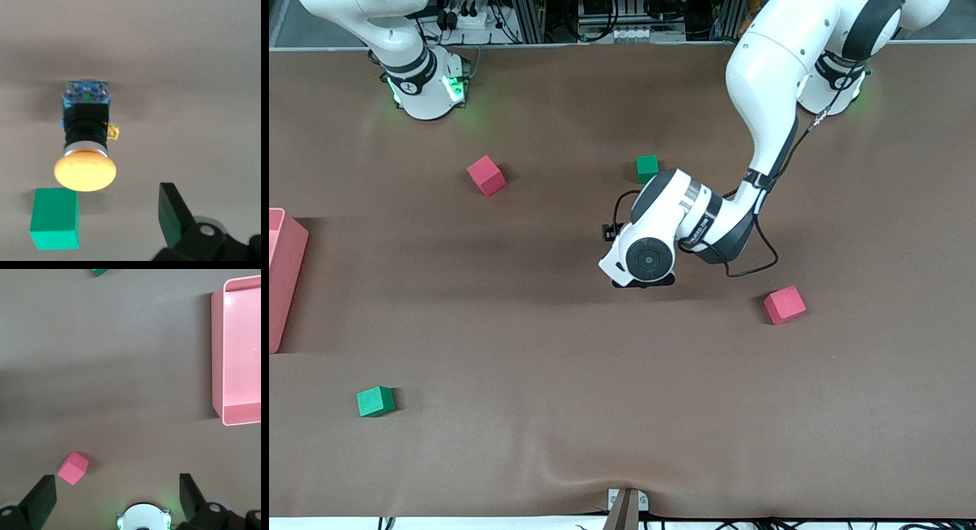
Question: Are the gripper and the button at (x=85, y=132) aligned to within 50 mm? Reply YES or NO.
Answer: YES

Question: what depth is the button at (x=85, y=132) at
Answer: approx. 187 mm

